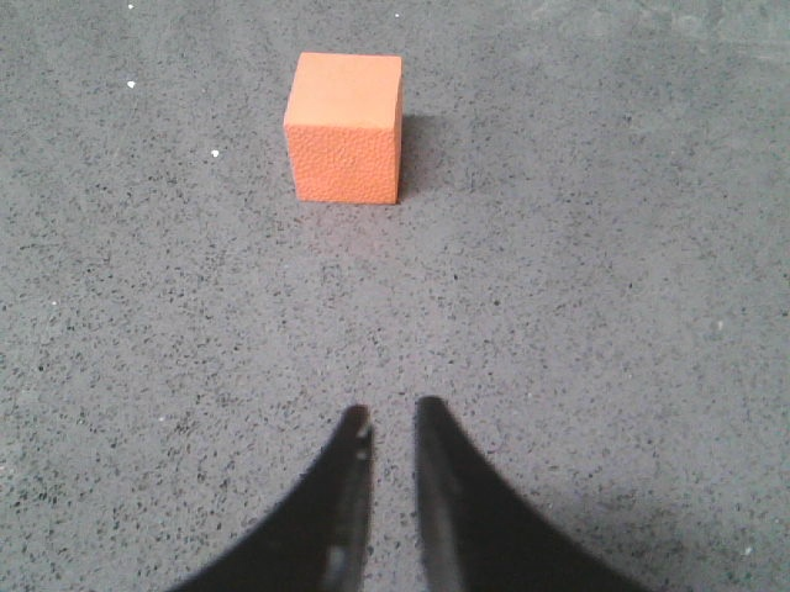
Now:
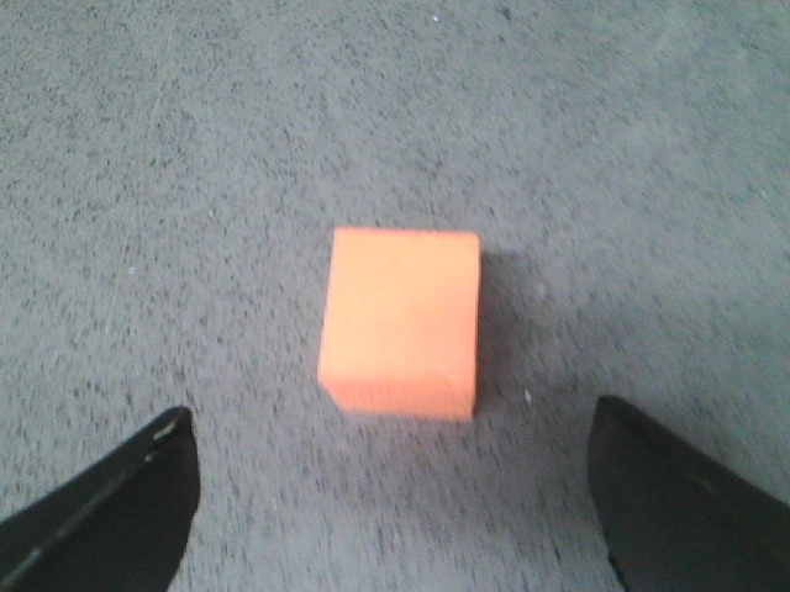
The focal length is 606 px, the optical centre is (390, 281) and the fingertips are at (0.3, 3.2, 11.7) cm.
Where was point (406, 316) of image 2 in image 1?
[348, 94]
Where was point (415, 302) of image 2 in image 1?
[354, 88]
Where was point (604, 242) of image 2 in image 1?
[497, 110]
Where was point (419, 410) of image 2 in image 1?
[356, 189]
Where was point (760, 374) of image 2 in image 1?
[605, 181]
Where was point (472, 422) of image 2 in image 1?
[396, 206]
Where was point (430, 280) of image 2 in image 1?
[365, 77]
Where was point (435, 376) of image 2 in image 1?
[367, 123]
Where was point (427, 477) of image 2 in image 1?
[361, 238]
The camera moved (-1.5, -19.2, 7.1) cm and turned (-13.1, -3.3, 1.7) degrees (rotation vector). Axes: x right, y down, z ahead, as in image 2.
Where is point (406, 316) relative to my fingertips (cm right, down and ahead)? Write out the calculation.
Match in image 1: (348, 94)
Lens distortion: small
With the camera's turn undone = (348, 94) rotated by (13.1, 3.3, -1.7) degrees = (372, -71)
Parallax in y = -71 - 316 = -387 px
Pixels from centre = -71 - 281 = -352 px
Depth = (focal length · move down - pixels from centre · move ahead) / parallax = (606 · (-19.2) - (-352) · 7.1) / (-387) = (-11635.2 - (-2499.2)) / (-387) = -9136 / (-387) = 23.6 cm
Right of the camera = (x - centre x) · depth / focal length = (406 - 390) · 23.6 / 606 = 0.6 cm
Down from the camera = (y - centre y) · depth / focal length = (316 - 281) · 23.6 / 606 = 1.4 cm
Offset = (right, down, depth) - fingertips = (0.6, 1.4, 23.6) - (0.3, 3.2, 11.7) = (0.3, -1.8, 11.9) cm
Would the fingertips close on that exact spot? no
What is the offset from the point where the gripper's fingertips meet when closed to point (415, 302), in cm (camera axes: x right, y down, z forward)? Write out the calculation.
Match in image 1: (354, 88)
Lens distortion: small
With the camera's turn undone = (354, 88) rotated by (13.1, 3.3, -1.7) degrees = (379, -78)
Parallax in y = -78 - 302 = -380 px
Pixels from centre = -78 - 281 = -359 px
Depth = (focal length · move down - pixels from centre · move ahead) / parallax = (606 · (-19.2) - (-359) · 7.1) / (-380) = (-11635.2 - (-2548.9)) / (-380) = -9086.3 / (-380) = 23.9 cm
Right of the camera = (x - centre x) · depth / focal length = (415 - 390) · 23.9 / 606 = 1.0 cm
Down from the camera = (y - centre y) · depth / focal length = (302 - 281) · 23.9 / 606 = 0.8 cm
Offset = (right, down, depth) - fingertips = (1.0, 0.8, 23.9) - (0.3, 3.2, 11.7) = (0.7, -2.4, 12.2) cm
Would the fingertips close on that exact spot? no
